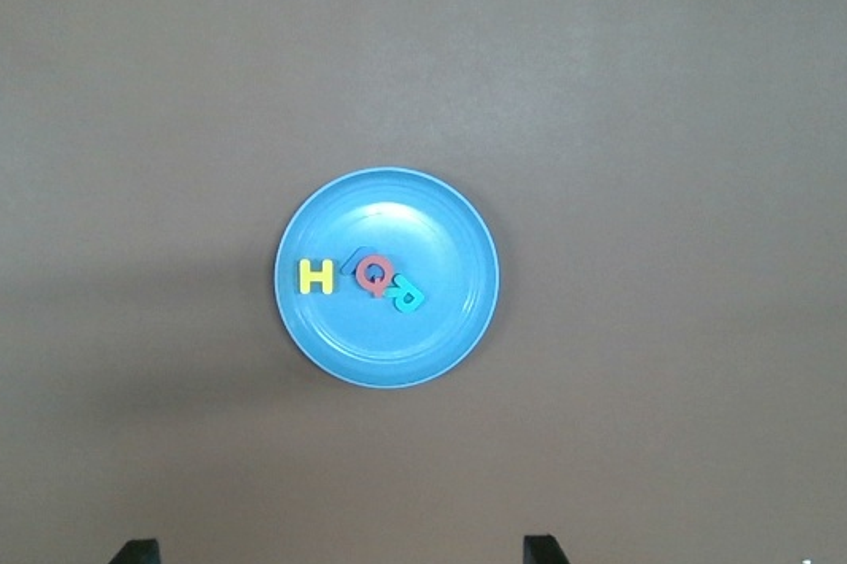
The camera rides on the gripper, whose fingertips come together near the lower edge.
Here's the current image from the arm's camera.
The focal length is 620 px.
Prompt: What vertical offset, in the gripper frame, lies between the blue plate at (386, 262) and the gripper's approach axis? Answer in inches. A rough figure will do.
Response: up: 3

Prompt: Would the gripper have to move left or right to meet the blue plate?
Response: right

Prompt: How far does the hand need to go straight ahead to be even with the blue plate? Answer in inches. A rough figure will do.
Response: 16

